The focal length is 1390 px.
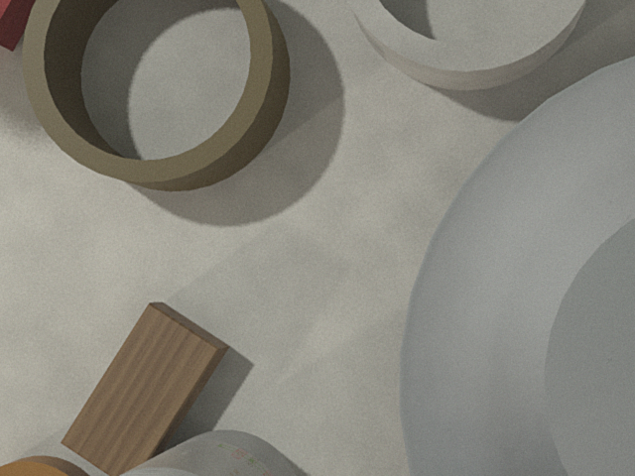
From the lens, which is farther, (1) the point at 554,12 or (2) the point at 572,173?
(2) the point at 572,173

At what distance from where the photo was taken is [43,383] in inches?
21.71

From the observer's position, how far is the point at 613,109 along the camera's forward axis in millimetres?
512

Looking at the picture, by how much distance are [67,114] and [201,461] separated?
14.6 centimetres

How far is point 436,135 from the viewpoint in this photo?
537mm

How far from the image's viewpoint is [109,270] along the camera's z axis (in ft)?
1.805

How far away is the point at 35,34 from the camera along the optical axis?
1.664ft

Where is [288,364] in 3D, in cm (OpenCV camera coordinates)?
(-1.1, 4.9, 54.1)

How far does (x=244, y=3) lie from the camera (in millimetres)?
499

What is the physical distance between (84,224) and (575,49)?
0.670 ft

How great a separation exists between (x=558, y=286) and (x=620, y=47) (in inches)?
3.75

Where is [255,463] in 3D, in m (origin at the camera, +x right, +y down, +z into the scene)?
(-0.022, 0.080, 0.492)

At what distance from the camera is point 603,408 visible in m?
0.522

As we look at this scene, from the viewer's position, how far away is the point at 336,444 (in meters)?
0.537

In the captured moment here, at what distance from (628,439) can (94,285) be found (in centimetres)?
21.5

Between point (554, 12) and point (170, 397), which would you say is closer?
point (554, 12)

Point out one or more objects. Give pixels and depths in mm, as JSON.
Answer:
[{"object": "block", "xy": [145, 391], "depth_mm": 523}]
